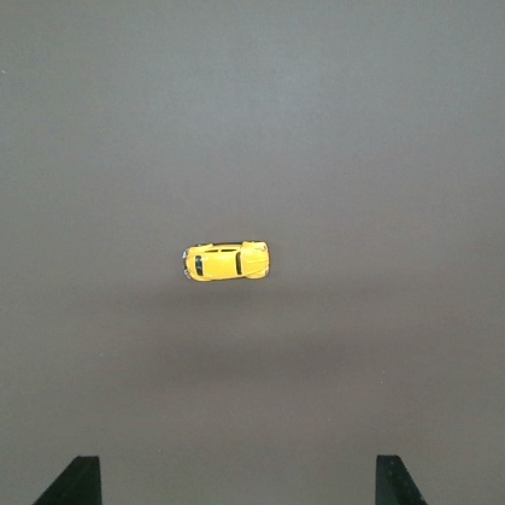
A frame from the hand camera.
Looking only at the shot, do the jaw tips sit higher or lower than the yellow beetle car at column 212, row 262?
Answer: Lower.
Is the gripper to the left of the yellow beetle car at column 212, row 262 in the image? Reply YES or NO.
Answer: NO.
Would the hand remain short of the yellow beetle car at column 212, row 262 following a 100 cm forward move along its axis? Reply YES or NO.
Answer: NO.
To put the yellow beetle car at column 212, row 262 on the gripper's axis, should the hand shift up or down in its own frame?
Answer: Up.
